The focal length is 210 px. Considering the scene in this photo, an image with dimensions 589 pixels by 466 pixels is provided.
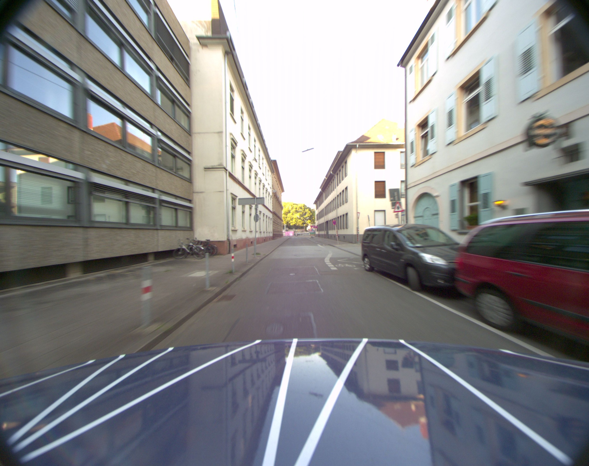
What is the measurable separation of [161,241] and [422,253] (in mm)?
11201

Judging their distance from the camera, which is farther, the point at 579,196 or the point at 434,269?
the point at 579,196

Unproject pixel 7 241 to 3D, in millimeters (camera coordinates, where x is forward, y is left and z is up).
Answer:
(4833, 6738, -139)

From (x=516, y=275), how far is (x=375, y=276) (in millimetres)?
4876

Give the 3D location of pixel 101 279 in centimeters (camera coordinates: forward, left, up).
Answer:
(720, 674, -152)

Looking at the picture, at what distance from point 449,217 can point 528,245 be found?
7375mm

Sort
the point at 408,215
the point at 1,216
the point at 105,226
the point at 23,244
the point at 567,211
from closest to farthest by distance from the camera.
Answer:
the point at 1,216
the point at 23,244
the point at 567,211
the point at 105,226
the point at 408,215

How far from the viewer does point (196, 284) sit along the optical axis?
21.9ft

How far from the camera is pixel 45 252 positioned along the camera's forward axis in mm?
5575

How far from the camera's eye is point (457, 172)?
8.56m

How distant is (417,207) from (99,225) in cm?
1455

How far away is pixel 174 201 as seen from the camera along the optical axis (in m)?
11.6

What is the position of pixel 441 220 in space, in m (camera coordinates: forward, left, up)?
(9.57, -6.74, 0.69)

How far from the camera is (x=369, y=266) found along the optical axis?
308 inches

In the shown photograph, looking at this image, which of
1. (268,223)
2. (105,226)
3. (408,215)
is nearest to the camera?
(105,226)

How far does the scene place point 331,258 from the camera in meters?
13.0

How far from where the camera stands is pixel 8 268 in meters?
4.84

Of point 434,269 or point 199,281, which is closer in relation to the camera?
point 434,269

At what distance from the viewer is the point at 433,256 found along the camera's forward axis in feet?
16.8

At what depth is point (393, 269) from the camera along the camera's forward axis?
19.8 feet

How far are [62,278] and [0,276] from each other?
5.39 ft

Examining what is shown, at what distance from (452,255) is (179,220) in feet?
46.8

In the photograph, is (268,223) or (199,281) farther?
(268,223)
